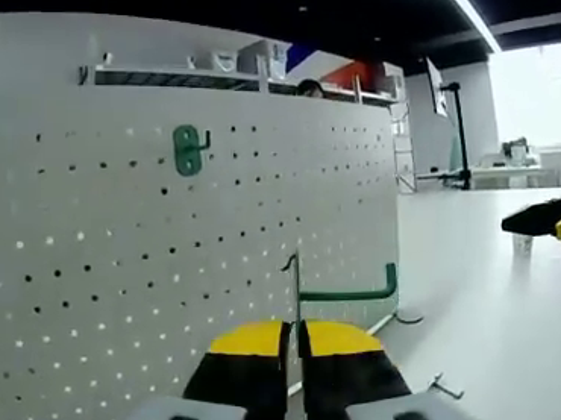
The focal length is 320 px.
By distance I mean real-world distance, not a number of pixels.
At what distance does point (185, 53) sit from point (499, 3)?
4044 mm

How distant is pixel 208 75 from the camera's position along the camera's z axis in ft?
7.990

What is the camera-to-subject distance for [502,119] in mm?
4236

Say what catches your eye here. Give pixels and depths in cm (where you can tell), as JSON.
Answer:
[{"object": "pegboard", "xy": [102, 255], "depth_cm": 22.5}, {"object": "green hook", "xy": [347, 296]}]

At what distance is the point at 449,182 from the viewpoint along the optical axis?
7.114 feet

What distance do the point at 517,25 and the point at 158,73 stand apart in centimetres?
493.2

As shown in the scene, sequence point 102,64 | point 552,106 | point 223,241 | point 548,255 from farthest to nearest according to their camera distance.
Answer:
1. point 552,106
2. point 102,64
3. point 548,255
4. point 223,241

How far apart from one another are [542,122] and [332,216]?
5525 millimetres

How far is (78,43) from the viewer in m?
2.019

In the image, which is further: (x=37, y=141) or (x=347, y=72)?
(x=347, y=72)

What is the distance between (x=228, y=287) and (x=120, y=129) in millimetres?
177

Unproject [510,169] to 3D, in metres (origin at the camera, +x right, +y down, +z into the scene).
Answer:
(2.434, -0.357, 2.750)

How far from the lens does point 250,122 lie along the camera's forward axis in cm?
31.4

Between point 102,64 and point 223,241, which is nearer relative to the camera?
point 223,241

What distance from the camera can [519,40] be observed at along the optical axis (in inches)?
143.14

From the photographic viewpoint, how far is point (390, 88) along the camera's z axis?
176.18 inches

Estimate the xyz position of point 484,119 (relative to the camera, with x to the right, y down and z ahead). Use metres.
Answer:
(3.431, -1.428, 4.435)

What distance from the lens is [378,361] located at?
2.99 inches
